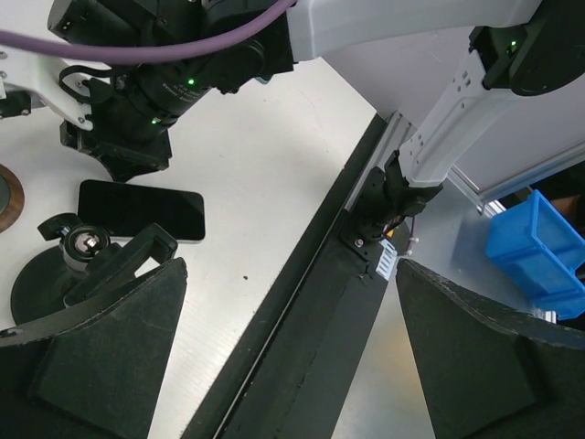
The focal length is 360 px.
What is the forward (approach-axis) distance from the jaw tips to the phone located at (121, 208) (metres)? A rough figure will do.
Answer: 0.20
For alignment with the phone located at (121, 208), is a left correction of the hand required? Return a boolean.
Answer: True
